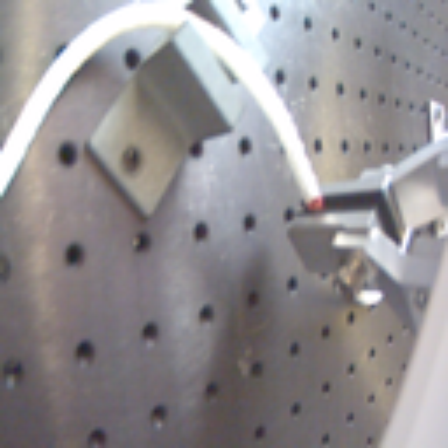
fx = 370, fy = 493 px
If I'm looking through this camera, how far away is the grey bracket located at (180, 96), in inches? 4.6 inches
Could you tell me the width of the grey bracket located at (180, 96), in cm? 2.7 centimeters
